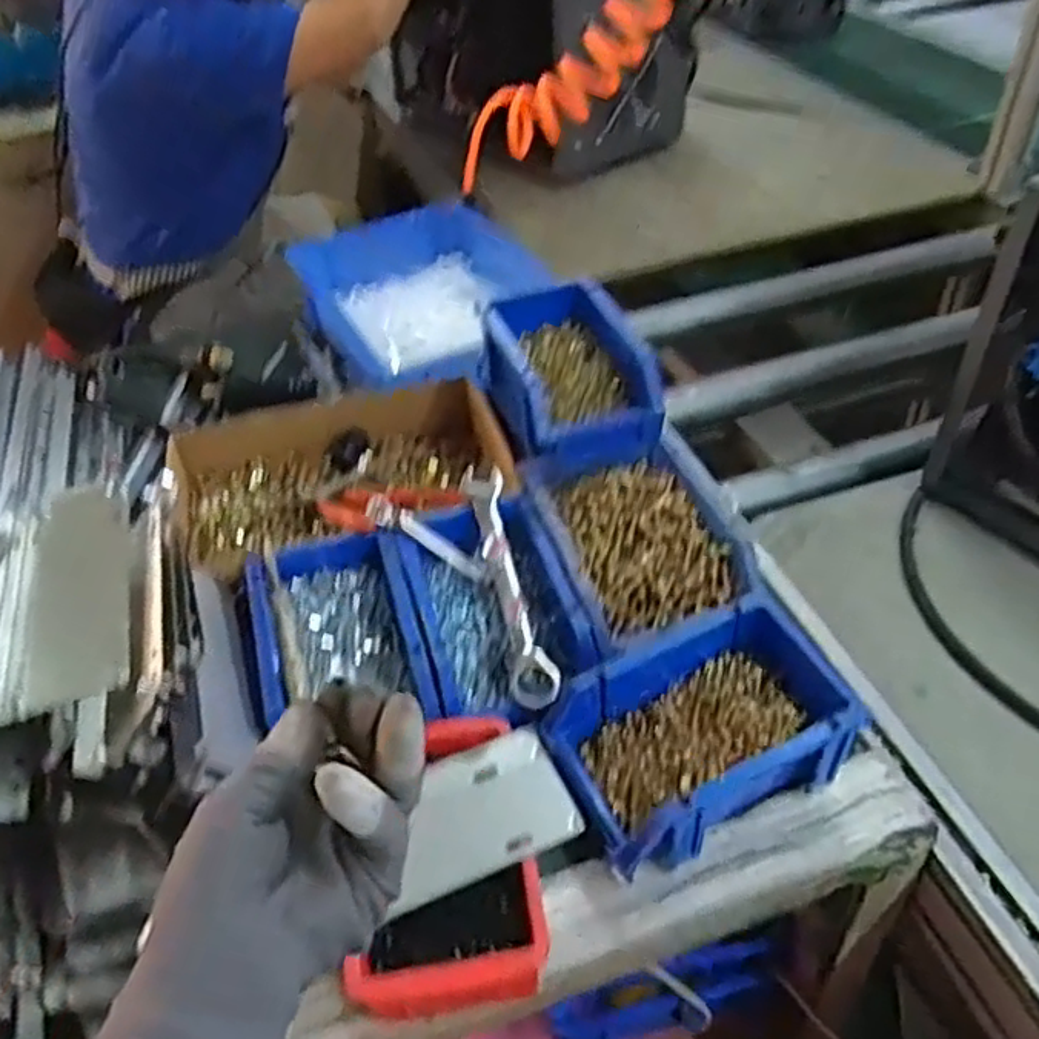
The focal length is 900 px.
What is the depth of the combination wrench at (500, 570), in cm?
60.9
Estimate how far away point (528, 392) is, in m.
0.671
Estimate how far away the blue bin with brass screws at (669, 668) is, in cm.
53.2
